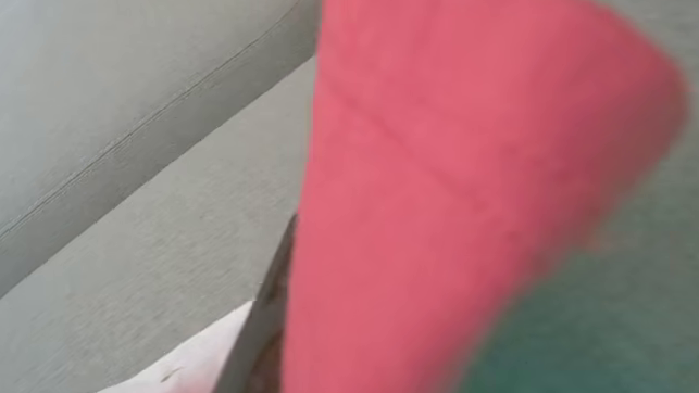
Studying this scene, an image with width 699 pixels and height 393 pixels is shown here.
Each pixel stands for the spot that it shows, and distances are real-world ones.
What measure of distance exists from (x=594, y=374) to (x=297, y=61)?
42.2 centimetres

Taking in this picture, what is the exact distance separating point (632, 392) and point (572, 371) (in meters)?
0.01

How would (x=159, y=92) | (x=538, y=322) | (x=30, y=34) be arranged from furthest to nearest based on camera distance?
(x=30, y=34) > (x=159, y=92) > (x=538, y=322)

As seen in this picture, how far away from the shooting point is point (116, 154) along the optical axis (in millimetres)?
485

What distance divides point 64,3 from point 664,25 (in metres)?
0.85

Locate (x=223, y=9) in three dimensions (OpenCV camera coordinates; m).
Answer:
(-0.126, -0.188, 0.526)

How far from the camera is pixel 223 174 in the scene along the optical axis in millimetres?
288

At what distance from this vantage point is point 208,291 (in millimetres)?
223

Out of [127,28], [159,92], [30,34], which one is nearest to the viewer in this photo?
[159,92]

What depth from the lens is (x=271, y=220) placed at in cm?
23.5

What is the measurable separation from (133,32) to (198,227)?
0.40 meters

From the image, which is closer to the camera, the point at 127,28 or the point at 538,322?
the point at 538,322

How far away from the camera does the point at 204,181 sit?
0.29 meters

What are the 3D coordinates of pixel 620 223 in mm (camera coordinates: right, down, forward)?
(81, 8, 164)

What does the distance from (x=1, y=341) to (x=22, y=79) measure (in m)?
0.47

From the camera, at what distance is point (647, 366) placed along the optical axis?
0.453 feet

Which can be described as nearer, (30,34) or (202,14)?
(202,14)

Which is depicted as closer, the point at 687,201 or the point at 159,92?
the point at 687,201

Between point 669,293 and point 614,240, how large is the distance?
2.1 cm

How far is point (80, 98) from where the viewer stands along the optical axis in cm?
52.4

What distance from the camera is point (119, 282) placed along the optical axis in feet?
0.85

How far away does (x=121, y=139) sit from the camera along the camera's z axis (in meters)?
0.48

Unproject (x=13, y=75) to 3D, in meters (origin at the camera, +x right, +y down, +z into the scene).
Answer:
(-0.436, -0.157, 0.667)
